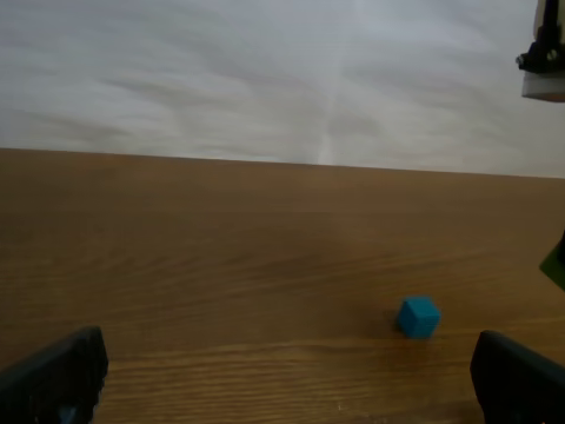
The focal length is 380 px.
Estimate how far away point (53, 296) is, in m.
0.334
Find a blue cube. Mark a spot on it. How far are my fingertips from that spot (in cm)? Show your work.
Where the fingertips would meet: at (285, 354), depth ≈ 9.6 cm
Blue cube: at (419, 312), depth ≈ 35.1 cm
Forward = object depth - fingertip depth = 35.1 - 9.6 = 25.5 cm
Right of the fingertips ≈ 12.4 cm
Down from the fingertips ≈ 5.6 cm
Distance = √(forward² + right² + down²) = √(25.5² + 12.4² + 5.6²) = 28.9 cm
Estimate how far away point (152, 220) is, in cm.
45.8
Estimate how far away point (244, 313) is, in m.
0.353
